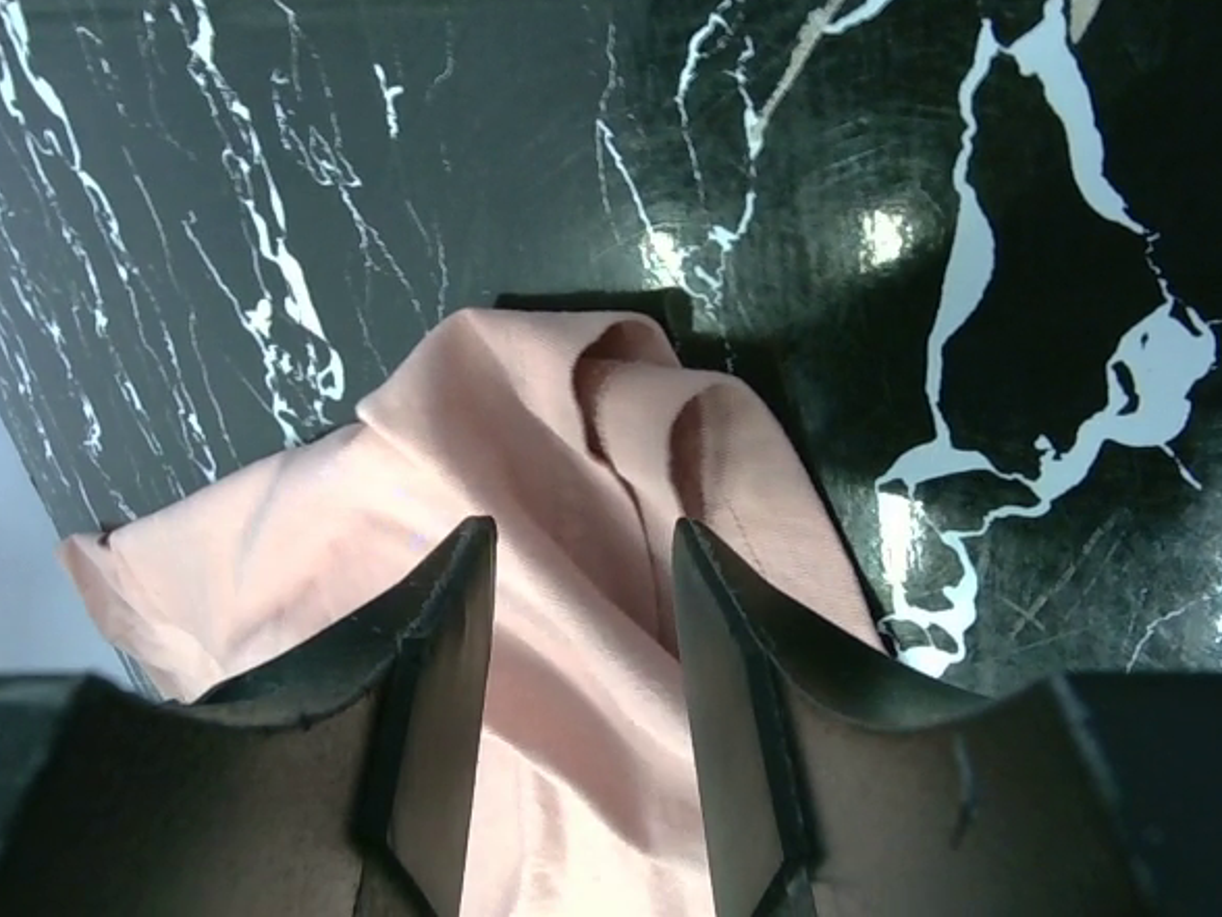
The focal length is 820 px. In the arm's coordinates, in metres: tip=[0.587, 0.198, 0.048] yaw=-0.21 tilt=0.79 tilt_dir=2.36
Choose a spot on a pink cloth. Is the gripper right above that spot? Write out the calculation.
Pink cloth: at (564, 427)
Spot straight below the gripper: (645, 491)
Error right in the image ≈ -0.019 m
Error up in the image ≈ 0.009 m
Image right, in the arm's axes = (cos(yaw), sin(yaw)) = (cos(-0.21), sin(-0.21)) = (0.978, -0.208)
Image up, in the arm's axes = (-sin(yaw), cos(yaw)) = (0.208, 0.978)
Move = error right × image right + error up × image up = -0.019 × (0.978, -0.208) + 0.009 × (0.208, 0.978) = (-0.017, 0.013) m
New position = tip + move = (0.587, 0.198) + (-0.017, 0.013) = (0.570, 0.211) m
Distance to move = √((-0.017)² + 0.013²) = 0.021 m
Lined up (within 0.02 m)? 0.021 ≥ 0.02, so no
